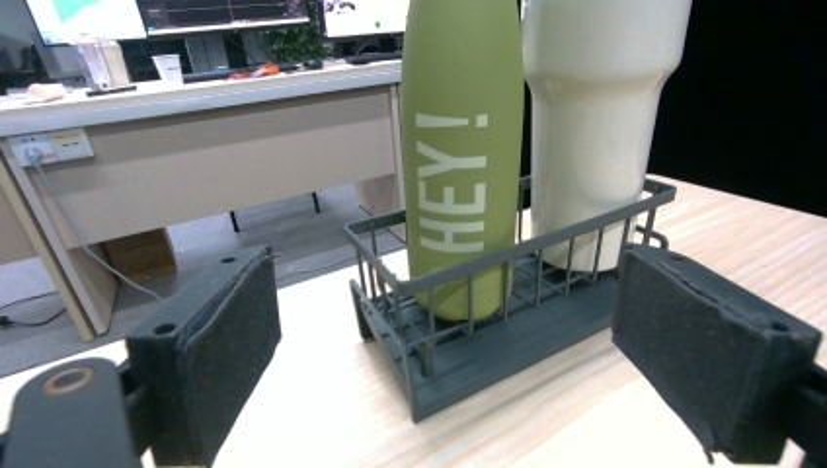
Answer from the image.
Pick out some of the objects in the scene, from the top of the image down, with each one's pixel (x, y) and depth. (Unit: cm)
black keyboard: [367, 57]; 165.0 cm
green bottle: [463, 59]; 20.5 cm
white paper cup: [168, 67]; 128.7 cm
white tumbler: [595, 71]; 24.9 cm
white power outlet: [69, 145]; 118.3 cm
white power outlet: [30, 149]; 114.7 cm
white desk: [164, 156]; 131.9 cm
cardboard box: [145, 256]; 171.7 cm
dark gray metal rack: [437, 365]; 28.3 cm
white desk: [328, 396]; 29.2 cm

